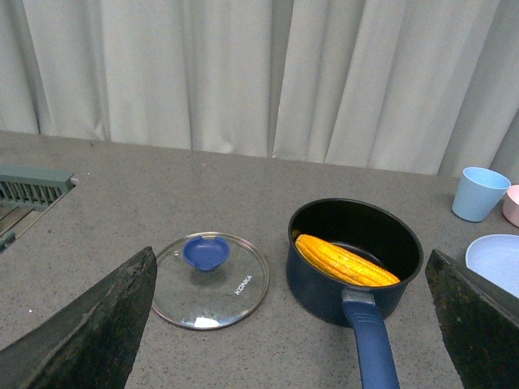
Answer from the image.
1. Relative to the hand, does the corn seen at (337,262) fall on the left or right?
Right
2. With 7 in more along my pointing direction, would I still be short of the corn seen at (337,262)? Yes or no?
Yes
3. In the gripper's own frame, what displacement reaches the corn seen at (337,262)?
Right 3.4 in, then down 7.7 in, then forward 8.8 in
